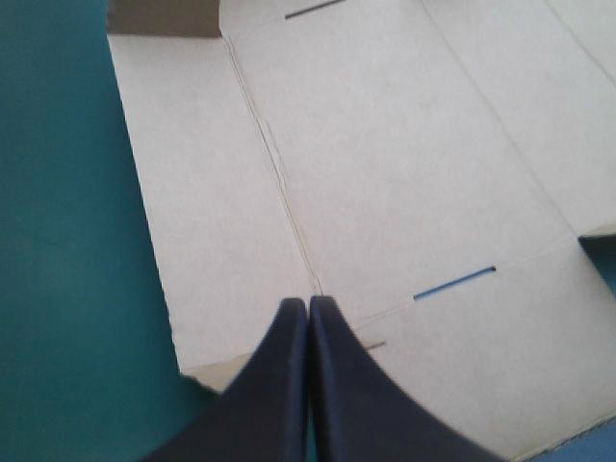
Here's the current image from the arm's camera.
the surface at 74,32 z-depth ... 0.428 m
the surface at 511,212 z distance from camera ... 0.330 m
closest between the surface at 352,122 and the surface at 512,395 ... the surface at 512,395
